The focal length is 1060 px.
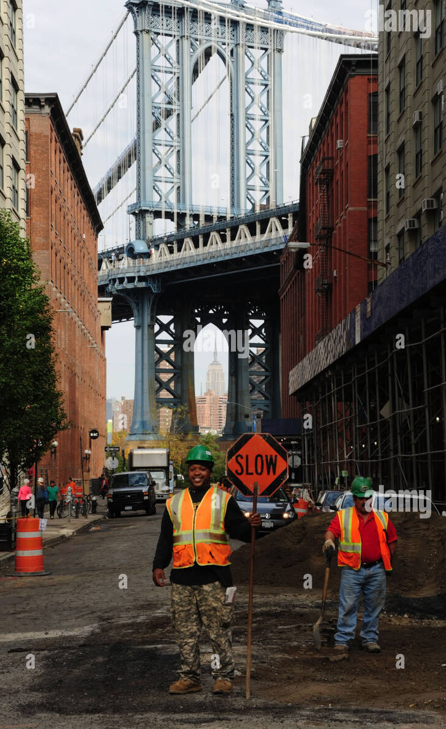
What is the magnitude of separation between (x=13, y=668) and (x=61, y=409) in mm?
30289

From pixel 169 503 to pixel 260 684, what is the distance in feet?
5.59

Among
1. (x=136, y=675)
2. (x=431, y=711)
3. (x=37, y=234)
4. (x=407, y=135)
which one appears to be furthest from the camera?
(x=37, y=234)

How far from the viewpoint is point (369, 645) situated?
34.9 ft

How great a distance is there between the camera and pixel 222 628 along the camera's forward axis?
8.57m

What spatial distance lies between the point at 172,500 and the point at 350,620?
9.31 ft

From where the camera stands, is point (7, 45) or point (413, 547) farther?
point (7, 45)

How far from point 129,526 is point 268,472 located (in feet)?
83.2

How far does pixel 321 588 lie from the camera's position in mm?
17146

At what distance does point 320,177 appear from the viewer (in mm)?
62071

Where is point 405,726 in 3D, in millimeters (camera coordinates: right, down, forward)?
(1253, 2496, 7275)

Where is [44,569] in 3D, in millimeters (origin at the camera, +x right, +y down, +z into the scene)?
(-3647, 4189, 21578)

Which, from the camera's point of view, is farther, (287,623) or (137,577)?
(137,577)

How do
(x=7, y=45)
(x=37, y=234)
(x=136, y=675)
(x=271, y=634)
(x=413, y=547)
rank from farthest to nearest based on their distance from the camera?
(x=37, y=234)
(x=7, y=45)
(x=413, y=547)
(x=271, y=634)
(x=136, y=675)

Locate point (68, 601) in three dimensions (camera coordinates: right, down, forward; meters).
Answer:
(-2.28, 3.50, 15.57)

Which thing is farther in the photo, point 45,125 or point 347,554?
point 45,125

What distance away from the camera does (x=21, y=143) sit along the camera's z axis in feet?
170

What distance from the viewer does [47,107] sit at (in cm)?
6403

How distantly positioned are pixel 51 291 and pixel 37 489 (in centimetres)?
2445

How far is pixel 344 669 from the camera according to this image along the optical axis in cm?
975

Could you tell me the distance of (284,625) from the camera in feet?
41.9

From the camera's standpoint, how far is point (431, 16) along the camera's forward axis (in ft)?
115

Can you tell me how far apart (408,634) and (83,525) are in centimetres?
2805
